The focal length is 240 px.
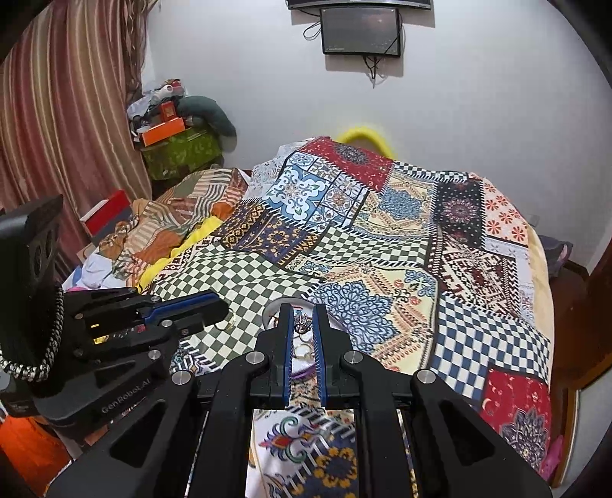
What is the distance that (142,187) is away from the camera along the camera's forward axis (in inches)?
56.88

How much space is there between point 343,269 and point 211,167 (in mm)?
1546

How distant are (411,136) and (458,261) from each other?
102.0cm

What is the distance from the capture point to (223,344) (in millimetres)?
280

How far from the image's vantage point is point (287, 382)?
7.0cm

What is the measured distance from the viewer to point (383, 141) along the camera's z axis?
115.0cm

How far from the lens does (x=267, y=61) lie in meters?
1.051

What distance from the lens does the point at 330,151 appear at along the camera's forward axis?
0.605 metres

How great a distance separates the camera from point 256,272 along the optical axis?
0.371 meters

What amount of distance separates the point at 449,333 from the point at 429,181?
515 millimetres

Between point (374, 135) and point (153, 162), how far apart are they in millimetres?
1444

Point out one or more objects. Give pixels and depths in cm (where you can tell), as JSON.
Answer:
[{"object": "silver ornament", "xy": [302, 325]}, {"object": "purple bangle", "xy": [306, 372]}, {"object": "curtain", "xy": [69, 114]}, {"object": "tray", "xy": [272, 305], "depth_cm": 27.7}, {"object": "dark screen", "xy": [359, 30]}, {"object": "thin gold hoop", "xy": [228, 326]}]

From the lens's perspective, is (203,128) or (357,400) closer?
(357,400)

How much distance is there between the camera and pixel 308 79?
41.96 inches

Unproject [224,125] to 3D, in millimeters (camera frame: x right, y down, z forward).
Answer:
(-504, -865, 1384)

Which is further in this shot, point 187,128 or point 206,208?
point 187,128

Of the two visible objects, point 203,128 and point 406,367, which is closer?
point 406,367

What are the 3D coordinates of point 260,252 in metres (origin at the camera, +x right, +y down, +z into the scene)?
(-0.065, -0.001, 0.403)
